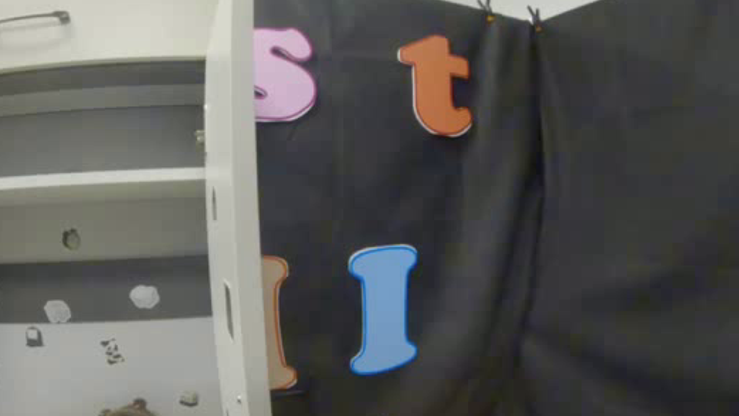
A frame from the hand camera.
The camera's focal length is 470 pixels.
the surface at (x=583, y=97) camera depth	98 cm
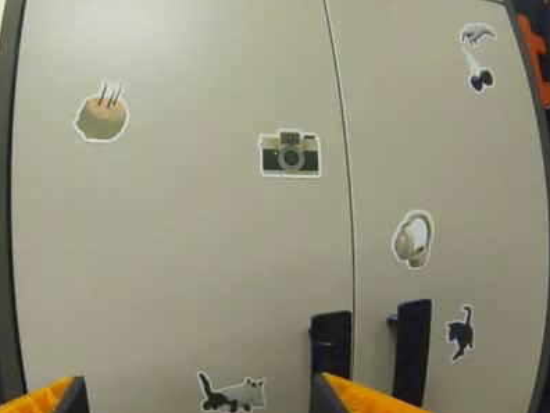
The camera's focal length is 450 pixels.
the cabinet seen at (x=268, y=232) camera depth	33 cm
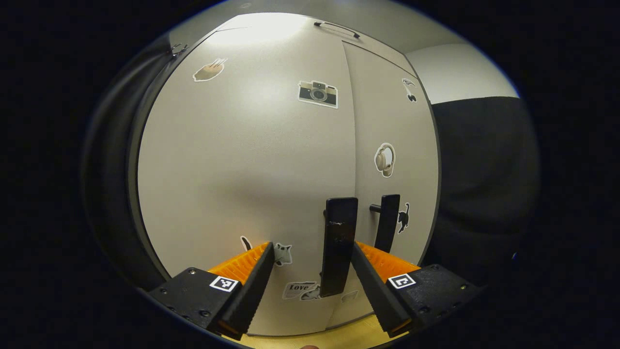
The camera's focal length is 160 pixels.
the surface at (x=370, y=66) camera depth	22 cm
